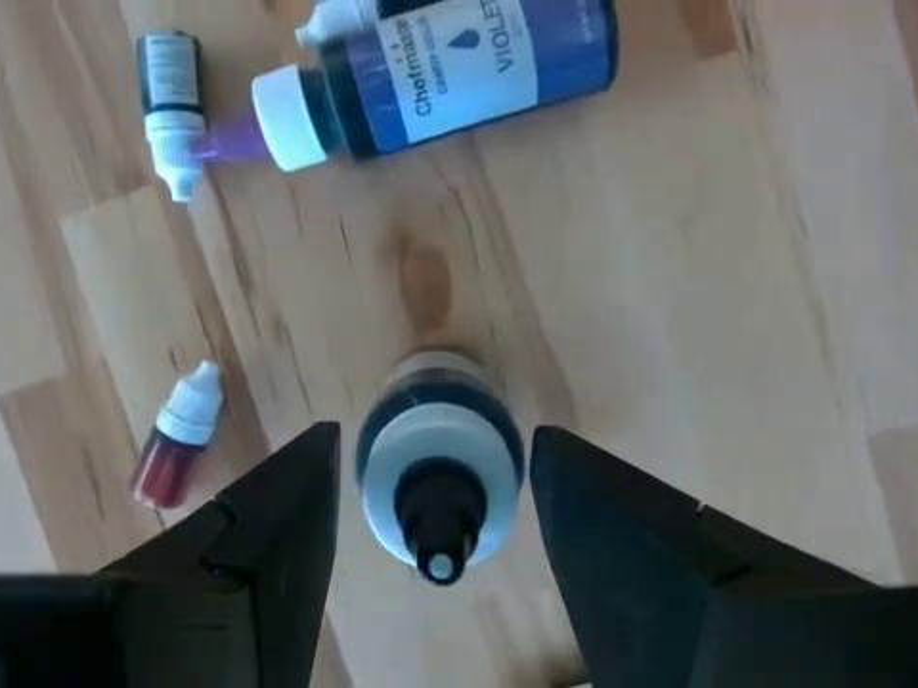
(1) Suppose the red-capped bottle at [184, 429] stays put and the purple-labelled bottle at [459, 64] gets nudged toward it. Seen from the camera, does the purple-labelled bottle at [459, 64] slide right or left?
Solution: Left
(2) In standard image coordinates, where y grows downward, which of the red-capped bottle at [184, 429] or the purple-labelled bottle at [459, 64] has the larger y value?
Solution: The red-capped bottle
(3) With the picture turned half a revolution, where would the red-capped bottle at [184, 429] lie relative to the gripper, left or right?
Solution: Right
